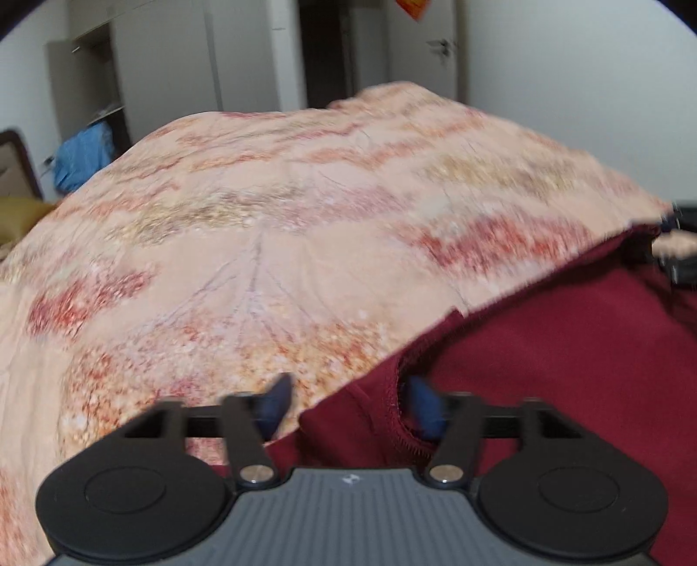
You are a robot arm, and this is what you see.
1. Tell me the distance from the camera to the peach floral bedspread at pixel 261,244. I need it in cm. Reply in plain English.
The depth of the peach floral bedspread at pixel 261,244 is 36 cm.
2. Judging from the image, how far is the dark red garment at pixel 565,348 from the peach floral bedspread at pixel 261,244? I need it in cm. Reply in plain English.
Going straight from the dark red garment at pixel 565,348 to the peach floral bedspread at pixel 261,244 covers 32 cm.
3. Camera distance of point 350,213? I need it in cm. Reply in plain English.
In this image, the depth of point 350,213 is roughly 39 cm.
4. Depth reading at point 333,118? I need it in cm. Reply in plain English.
Point 333,118 has a depth from the camera of 101 cm.
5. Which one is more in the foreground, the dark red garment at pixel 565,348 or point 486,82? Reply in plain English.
The dark red garment at pixel 565,348 and point 486,82 differ in depth, and the closer of them is the dark red garment at pixel 565,348.
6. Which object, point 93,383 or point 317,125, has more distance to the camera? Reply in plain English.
Comparing how far point 93,383 and point 317,125 are from the camera, the farther is point 317,125.
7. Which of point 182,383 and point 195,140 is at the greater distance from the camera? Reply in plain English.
Looking at point 182,383 and point 195,140, the one further back is point 195,140.
